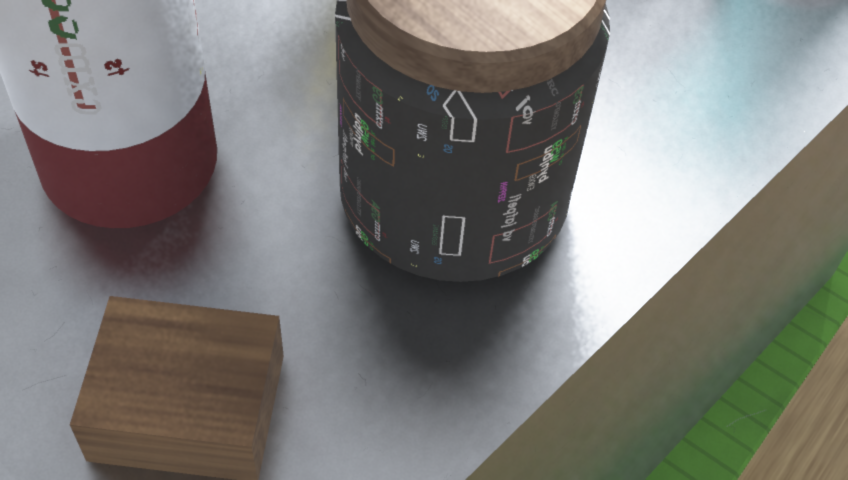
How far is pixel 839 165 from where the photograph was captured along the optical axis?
19.78 inches

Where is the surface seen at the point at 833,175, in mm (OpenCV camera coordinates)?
(174, -27, 506)

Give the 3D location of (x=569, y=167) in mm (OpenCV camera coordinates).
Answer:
(43, -21, 354)

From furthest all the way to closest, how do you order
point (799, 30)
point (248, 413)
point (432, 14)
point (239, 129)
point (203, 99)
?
point (799, 30), point (239, 129), point (203, 99), point (248, 413), point (432, 14)

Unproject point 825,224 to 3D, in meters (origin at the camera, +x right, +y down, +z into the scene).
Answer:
(0.194, -0.008, 0.578)

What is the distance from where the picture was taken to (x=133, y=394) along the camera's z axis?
0.329 metres

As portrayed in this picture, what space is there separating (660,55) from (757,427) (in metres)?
0.309

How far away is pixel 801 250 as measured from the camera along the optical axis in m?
0.571

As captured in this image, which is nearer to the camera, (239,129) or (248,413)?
(248,413)

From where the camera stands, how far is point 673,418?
0.593 metres

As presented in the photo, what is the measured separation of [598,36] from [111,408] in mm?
167

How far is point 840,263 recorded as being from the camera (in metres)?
0.744

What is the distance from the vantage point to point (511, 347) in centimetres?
36.9

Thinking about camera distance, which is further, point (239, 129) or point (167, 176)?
point (239, 129)

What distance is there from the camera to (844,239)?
67.1 centimetres

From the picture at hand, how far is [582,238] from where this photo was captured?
0.394 metres

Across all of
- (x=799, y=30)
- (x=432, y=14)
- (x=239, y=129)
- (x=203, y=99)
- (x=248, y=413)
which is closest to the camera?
(x=432, y=14)

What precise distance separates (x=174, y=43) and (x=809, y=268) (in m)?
0.409

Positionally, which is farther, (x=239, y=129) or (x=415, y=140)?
(x=239, y=129)

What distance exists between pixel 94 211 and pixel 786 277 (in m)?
0.353

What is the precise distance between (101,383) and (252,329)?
0.044 metres

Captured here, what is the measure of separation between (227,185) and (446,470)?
0.125 m

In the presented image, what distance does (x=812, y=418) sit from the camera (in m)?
1.483
